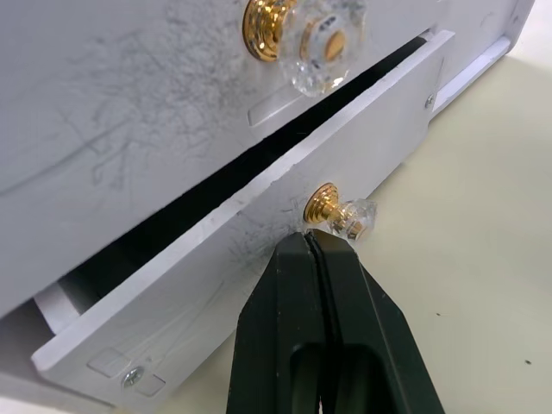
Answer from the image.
Compute the depth of point [404, 142] in camera coordinates. Reply in plain English. -> Estimated at 13.2cm.
Report the depth value at point [169, 75]. Reply in plain English. -> I'd estimate 5.7cm.
Depth of point [172, 53] from the viewer? Reply in plain English. -> Looks like 5.6cm.
nearer the camera? point [421, 179] or point [136, 127]
Reply in plain English. -> Should be point [136, 127].
Say the depth of point [224, 110]. Reply in plain English. -> 6.8cm.
Given 13cm, is point [89, 253] nearer the camera than that? True or false? -> true
